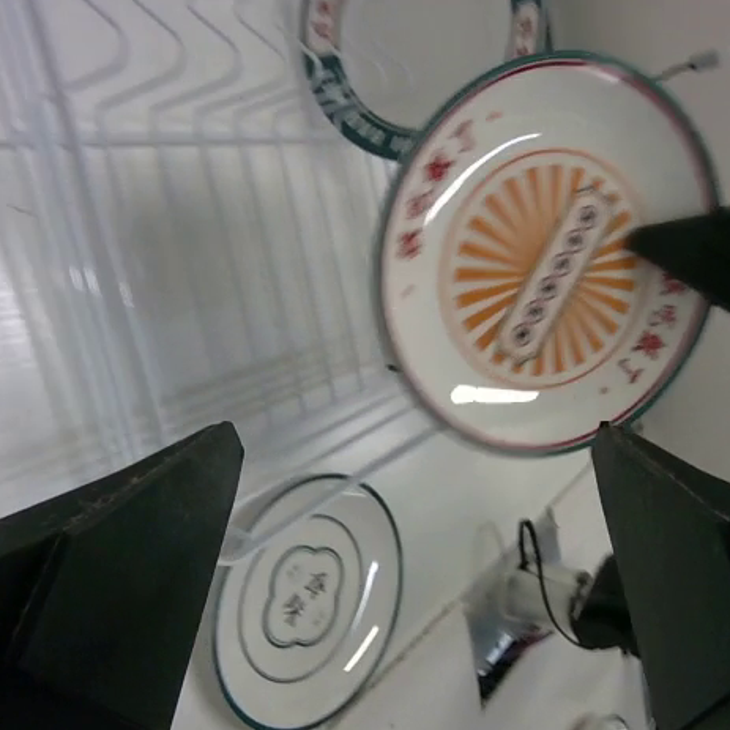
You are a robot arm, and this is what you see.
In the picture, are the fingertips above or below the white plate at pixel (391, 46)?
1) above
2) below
2
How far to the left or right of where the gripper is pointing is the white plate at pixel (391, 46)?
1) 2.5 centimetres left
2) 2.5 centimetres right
1
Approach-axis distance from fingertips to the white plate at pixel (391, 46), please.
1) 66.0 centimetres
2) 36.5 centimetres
2
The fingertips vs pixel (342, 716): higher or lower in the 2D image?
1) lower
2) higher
2
